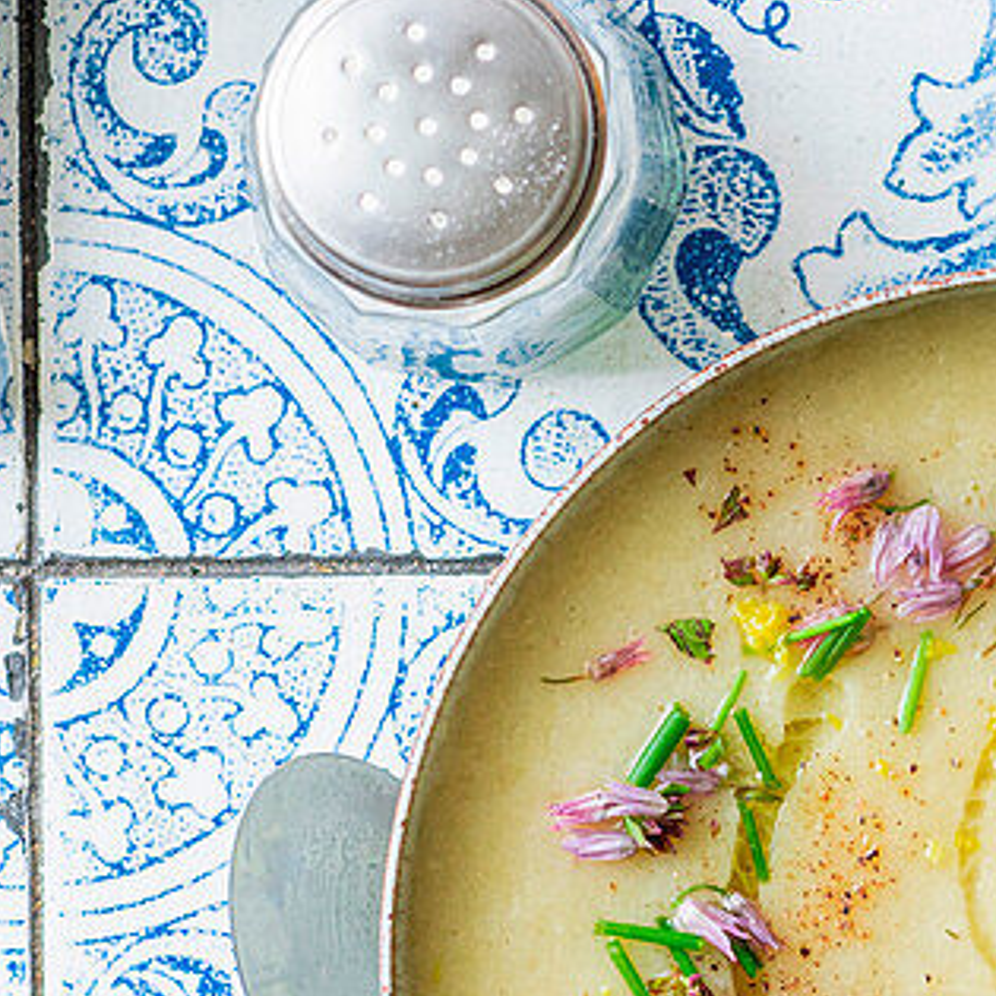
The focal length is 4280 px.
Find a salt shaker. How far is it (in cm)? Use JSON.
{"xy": [466, 159], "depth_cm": 60.8}
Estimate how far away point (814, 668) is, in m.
0.61
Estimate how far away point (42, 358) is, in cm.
66.7
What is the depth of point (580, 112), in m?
0.62
